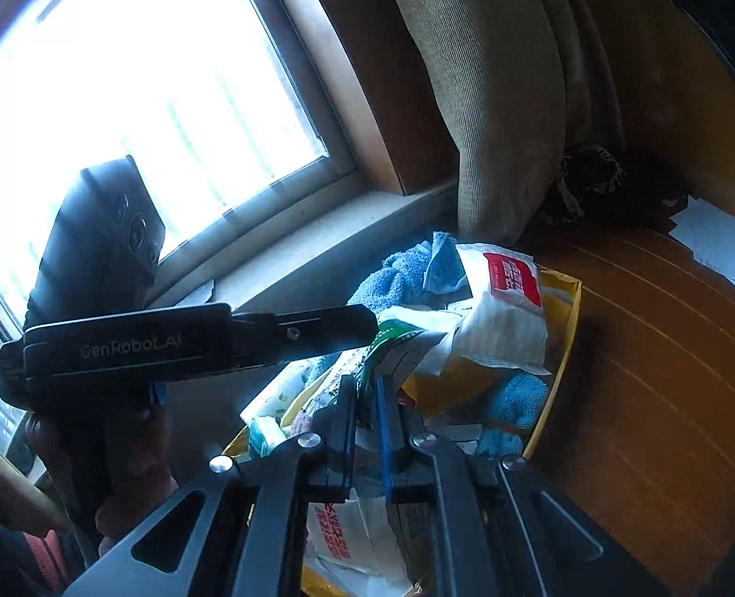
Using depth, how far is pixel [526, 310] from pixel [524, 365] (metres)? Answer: 0.035
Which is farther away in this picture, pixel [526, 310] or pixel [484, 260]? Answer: pixel [484, 260]
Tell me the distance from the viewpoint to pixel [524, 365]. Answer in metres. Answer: 0.158
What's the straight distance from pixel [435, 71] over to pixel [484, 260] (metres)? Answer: 0.200
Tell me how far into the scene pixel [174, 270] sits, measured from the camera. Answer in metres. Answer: 0.329
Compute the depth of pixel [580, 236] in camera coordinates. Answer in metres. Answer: 0.294
